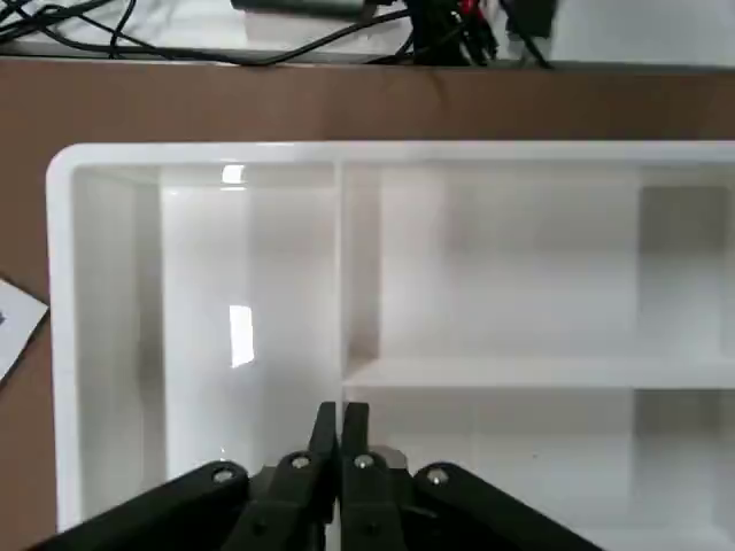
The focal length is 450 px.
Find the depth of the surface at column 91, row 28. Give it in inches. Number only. 12.9
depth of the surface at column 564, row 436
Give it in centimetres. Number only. 16.4
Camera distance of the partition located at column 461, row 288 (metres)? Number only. 0.163
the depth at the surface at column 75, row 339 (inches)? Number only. 5.3
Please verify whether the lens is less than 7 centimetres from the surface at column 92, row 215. nope
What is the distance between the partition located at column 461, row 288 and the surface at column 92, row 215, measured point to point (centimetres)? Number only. 12.6
